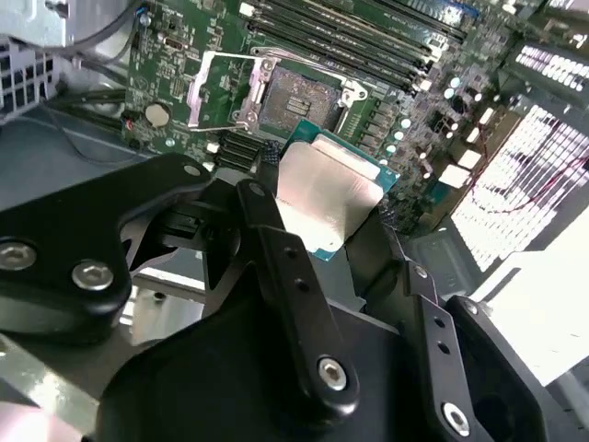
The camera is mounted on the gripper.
The segment joining the cpu at (336, 180) and the spot at (416, 61) has a length of 202mm.
The z-distance from the camera to the cpu at (336, 180) is 142mm.
Judging by eye, the spot at (316, 319) is 70mm from the camera.
A string stretched from the spot at (132, 132) to the spot at (111, 81) would measure 47mm.
The z-distance from the camera to the spot at (132, 105) is 319mm.
Between the spot at (255, 294) and the spot at (132, 132), the one closer to the camera is the spot at (255, 294).
